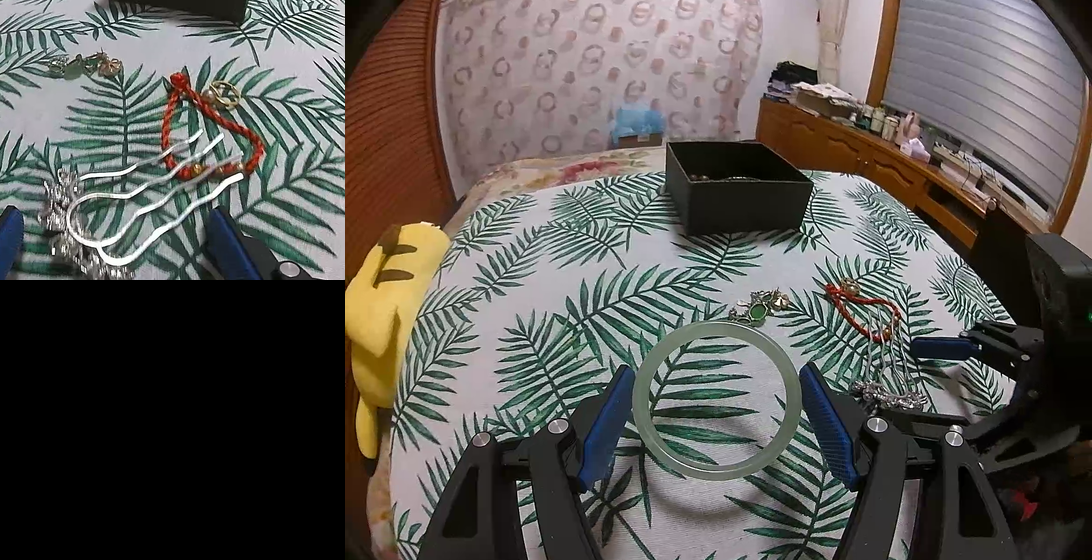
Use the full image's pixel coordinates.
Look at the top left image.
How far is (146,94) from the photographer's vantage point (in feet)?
0.569

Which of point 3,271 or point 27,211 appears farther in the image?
point 27,211

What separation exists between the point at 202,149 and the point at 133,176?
0.127ft

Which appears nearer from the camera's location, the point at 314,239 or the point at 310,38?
the point at 314,239

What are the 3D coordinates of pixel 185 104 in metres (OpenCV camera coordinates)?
(0.008, -0.021, 0.170)

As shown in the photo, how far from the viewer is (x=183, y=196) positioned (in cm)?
13.5

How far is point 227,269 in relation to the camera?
9.8 centimetres

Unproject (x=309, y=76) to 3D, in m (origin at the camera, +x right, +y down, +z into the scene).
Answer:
(0.102, -0.045, 0.190)

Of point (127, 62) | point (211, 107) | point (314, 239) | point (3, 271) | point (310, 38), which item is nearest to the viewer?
point (3, 271)

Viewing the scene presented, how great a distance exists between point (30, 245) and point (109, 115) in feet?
0.278

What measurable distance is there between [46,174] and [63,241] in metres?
0.043

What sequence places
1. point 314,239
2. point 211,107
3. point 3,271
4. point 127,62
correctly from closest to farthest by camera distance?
point 3,271 < point 314,239 < point 211,107 < point 127,62

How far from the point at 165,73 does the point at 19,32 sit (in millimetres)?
148

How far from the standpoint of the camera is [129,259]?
0.379ft

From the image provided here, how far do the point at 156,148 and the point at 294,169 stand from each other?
7.6 cm

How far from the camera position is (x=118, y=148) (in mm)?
150

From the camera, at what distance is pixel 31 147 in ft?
0.485

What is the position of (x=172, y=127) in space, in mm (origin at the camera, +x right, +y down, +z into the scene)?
(0, -7, 159)

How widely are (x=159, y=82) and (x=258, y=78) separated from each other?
0.067 metres

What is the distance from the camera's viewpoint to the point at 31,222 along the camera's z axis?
12.2cm

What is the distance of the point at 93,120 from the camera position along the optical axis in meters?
0.160

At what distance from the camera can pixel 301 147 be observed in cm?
15.4

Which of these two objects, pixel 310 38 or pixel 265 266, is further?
pixel 310 38
